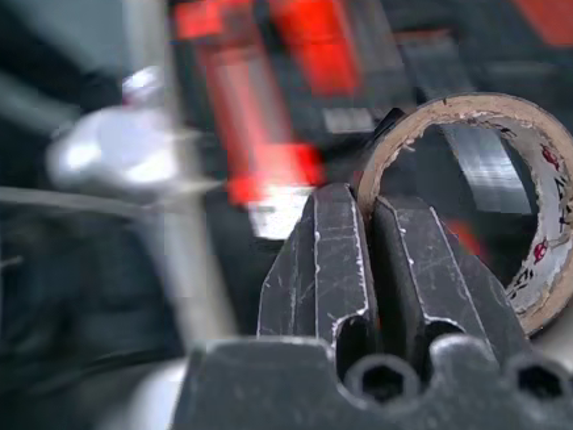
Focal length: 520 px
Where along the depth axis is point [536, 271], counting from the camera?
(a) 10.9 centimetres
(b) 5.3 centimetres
a
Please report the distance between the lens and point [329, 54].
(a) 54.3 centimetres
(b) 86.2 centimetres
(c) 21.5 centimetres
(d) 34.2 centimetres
c
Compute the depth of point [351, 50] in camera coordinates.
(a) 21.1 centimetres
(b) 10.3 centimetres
a
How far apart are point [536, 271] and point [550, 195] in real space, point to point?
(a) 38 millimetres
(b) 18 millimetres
b
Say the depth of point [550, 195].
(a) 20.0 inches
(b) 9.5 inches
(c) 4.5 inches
c
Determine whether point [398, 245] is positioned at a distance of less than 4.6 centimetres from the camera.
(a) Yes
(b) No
b
